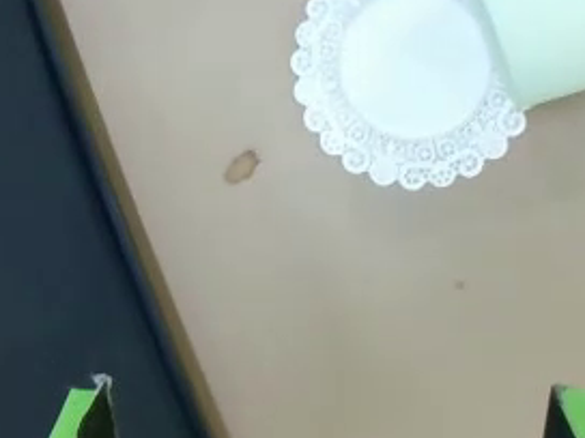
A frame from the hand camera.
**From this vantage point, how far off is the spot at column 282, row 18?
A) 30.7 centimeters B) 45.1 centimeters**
A

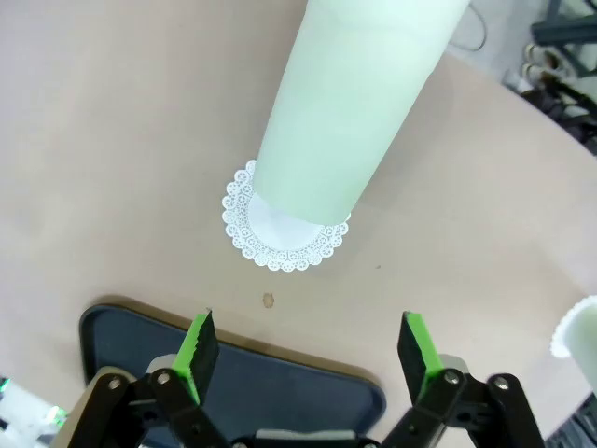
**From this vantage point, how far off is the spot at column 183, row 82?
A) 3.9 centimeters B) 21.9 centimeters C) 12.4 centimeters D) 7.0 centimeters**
B

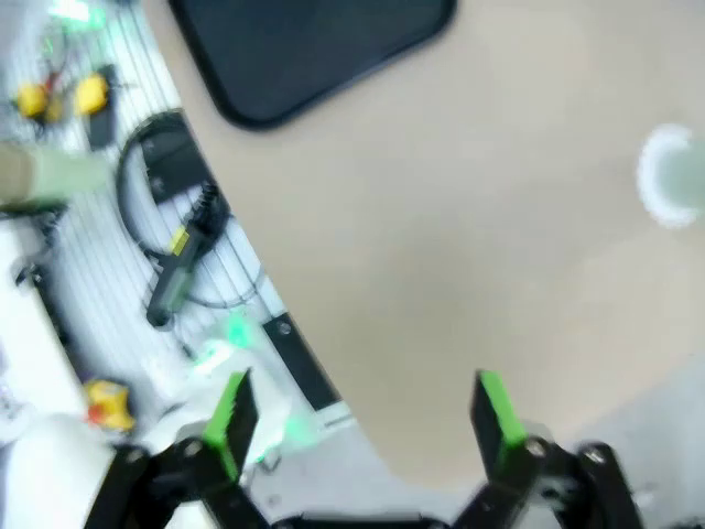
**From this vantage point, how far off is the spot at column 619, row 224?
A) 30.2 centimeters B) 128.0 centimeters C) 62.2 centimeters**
A

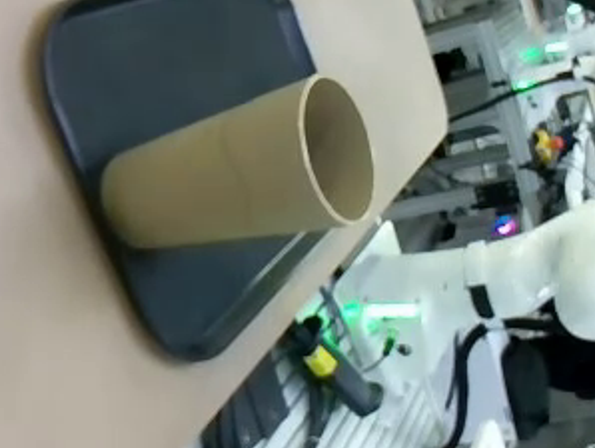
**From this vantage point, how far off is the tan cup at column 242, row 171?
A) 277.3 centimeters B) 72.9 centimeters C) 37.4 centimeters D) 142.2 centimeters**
C

